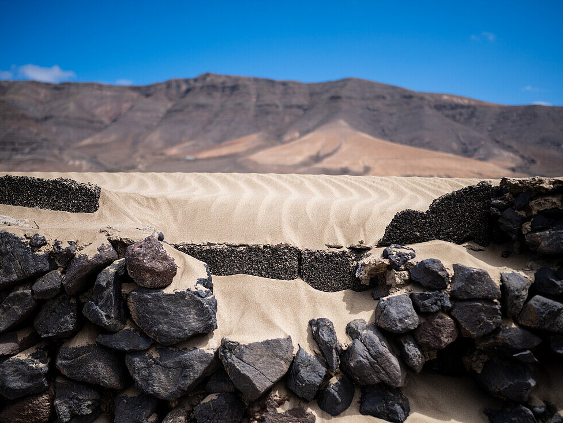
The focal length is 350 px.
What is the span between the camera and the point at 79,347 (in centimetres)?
305

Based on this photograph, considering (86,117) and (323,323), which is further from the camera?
(86,117)

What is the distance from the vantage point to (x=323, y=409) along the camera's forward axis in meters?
2.97

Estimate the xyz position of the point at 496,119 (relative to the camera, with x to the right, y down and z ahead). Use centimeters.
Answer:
(2333, -990, 3717)

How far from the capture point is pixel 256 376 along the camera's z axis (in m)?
2.84

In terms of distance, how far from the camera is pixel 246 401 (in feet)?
9.70

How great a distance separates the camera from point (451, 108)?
40.7 meters

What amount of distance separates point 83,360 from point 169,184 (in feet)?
11.8

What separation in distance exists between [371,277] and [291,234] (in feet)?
3.39

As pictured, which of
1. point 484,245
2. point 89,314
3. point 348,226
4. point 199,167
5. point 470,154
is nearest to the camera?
point 89,314

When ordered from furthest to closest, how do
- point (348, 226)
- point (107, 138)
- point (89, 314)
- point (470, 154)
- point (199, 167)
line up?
point (107, 138) > point (470, 154) > point (199, 167) > point (348, 226) > point (89, 314)

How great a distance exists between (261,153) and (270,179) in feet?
78.2

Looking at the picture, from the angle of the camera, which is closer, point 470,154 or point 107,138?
point 470,154

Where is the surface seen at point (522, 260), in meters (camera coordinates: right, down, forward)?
(2.27, 0.46, 3.23)

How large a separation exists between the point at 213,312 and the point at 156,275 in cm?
58

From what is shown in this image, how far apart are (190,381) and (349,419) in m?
1.36

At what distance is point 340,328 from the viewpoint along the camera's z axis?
3210mm

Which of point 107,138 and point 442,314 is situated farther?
point 107,138

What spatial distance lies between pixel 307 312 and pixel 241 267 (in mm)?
840

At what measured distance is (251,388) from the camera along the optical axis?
9.31 ft

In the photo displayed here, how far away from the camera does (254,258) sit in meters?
3.71

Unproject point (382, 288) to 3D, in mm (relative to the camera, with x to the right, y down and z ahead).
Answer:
(994, 754, 3402)

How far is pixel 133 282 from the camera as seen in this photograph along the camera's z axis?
10.4 feet
